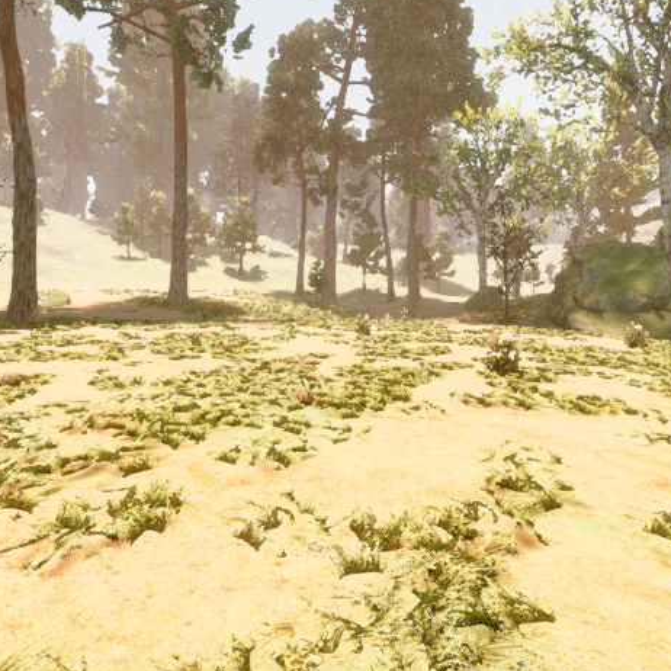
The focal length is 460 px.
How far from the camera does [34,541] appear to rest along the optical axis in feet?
9.40

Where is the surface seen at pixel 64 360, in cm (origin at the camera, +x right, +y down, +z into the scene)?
(-537, 48, 905)

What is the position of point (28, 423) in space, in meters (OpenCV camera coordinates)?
(-3.43, 0.97, 5.13)

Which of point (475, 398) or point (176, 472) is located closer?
point (176, 472)

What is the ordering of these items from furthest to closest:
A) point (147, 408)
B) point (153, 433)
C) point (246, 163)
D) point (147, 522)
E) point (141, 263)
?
point (246, 163) > point (141, 263) > point (147, 408) > point (153, 433) > point (147, 522)

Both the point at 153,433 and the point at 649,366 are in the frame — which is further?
the point at 649,366

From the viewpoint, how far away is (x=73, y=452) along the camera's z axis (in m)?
4.34

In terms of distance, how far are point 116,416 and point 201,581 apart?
3.25m

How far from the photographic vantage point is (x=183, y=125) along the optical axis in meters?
26.9

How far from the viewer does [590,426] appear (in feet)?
19.1

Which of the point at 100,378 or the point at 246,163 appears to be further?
the point at 246,163

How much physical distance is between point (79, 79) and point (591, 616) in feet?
315

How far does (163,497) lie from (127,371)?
5.43 metres

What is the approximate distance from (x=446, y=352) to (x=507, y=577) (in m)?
9.21

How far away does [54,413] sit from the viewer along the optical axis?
5.44 meters

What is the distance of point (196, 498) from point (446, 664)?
7.04 feet

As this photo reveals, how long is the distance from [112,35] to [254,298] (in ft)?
63.7

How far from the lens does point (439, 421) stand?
18.9 feet

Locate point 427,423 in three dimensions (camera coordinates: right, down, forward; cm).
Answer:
(109, 103, 567)

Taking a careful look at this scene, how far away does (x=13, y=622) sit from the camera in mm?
2231

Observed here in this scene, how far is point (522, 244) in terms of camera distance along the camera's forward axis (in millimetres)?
40348

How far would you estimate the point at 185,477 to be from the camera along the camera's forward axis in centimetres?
390

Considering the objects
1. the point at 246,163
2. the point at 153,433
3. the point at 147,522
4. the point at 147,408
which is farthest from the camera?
the point at 246,163
